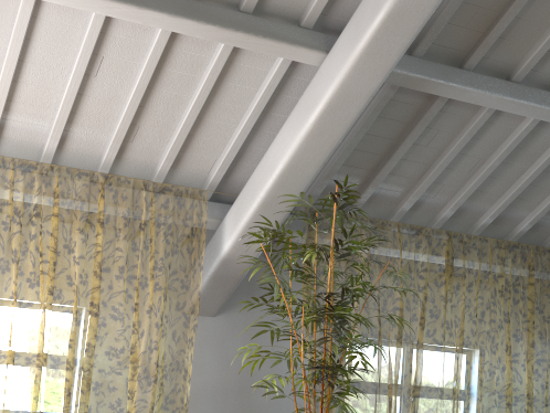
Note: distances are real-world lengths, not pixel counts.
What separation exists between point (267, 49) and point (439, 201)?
273 centimetres

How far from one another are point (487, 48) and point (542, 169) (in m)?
1.68

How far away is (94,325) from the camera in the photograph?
63.9 feet

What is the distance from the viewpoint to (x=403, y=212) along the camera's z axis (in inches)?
333

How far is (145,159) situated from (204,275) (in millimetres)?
1108

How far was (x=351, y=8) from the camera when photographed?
257 inches

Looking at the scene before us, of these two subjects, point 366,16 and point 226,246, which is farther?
point 226,246

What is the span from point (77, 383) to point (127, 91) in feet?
22.9

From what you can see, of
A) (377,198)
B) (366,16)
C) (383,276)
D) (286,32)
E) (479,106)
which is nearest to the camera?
(366,16)

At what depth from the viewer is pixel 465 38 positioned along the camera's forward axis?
686 cm

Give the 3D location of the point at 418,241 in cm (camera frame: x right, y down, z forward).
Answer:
(196, 48, 1331)

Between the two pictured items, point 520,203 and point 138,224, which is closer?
point 520,203

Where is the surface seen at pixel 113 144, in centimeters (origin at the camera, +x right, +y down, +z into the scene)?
(-118, -45, 734)

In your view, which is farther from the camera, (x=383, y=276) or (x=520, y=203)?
(x=383, y=276)

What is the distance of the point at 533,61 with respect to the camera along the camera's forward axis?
703 centimetres

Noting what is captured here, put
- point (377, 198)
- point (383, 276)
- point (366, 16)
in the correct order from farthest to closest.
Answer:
point (383, 276)
point (377, 198)
point (366, 16)

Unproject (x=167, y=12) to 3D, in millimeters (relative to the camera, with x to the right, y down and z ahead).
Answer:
(-646, -1170, 6089)

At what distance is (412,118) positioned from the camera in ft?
24.7

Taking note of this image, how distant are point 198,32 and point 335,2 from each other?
0.94 metres

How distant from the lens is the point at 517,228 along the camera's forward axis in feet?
29.3

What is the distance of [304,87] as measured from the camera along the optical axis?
713 centimetres

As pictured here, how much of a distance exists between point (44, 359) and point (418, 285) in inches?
365

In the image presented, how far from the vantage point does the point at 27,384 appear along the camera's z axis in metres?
13.4
